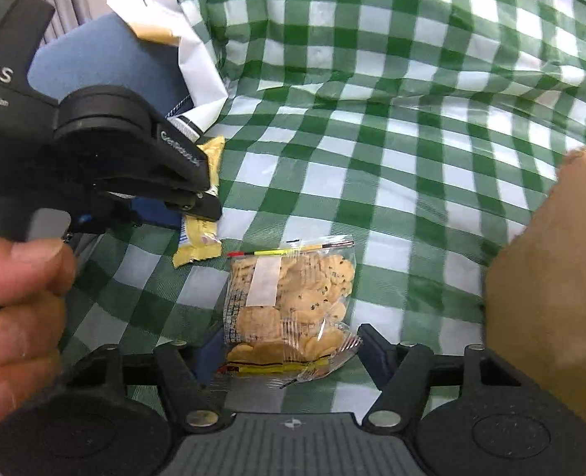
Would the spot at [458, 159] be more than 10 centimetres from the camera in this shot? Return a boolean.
true
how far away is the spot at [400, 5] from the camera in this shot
24.9 centimetres
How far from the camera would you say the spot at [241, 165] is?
27.8 centimetres
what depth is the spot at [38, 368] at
7.9 centimetres
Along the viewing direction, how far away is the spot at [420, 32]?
26.5 centimetres
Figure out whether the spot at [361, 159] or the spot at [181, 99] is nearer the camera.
the spot at [361, 159]
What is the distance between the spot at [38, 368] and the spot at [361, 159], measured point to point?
28.8 centimetres
